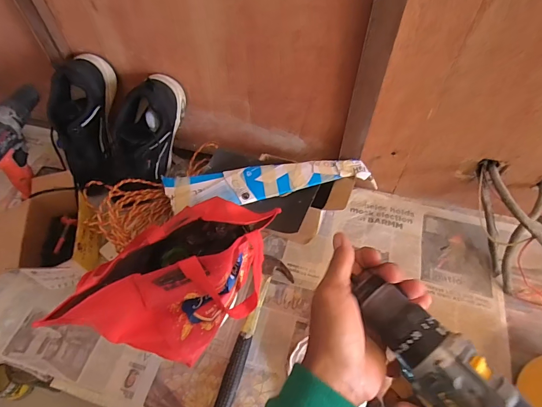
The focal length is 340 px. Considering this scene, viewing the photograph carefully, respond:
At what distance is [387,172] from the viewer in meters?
0.706

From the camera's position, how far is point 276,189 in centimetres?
63.1

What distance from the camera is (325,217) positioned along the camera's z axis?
721 millimetres

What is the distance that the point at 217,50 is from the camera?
0.569 m

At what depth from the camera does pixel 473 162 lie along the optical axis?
642 millimetres

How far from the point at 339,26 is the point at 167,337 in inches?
20.41

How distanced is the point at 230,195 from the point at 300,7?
1.042ft

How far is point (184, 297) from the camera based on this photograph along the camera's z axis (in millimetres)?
498

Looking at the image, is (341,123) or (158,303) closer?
(158,303)

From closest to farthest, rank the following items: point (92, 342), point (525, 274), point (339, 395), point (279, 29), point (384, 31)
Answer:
1. point (339, 395)
2. point (384, 31)
3. point (279, 29)
4. point (92, 342)
5. point (525, 274)

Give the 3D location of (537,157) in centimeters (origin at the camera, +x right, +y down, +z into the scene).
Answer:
(47.0, -8.2, 60.3)

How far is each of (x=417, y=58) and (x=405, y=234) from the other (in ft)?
1.122

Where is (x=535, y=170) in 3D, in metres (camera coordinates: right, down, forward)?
(0.480, -0.060, 0.619)

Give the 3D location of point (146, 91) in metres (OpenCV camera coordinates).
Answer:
(-0.209, -0.188, 0.577)

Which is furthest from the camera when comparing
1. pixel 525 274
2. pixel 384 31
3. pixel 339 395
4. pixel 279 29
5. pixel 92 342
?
pixel 525 274

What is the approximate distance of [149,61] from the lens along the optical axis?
2.057 feet

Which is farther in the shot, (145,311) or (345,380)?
(145,311)

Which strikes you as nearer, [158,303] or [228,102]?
[158,303]

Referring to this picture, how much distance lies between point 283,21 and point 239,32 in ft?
0.242

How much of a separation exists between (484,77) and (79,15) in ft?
2.150

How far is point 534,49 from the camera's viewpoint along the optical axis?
1.479 ft

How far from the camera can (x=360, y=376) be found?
27.9cm

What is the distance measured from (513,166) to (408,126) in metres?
0.213
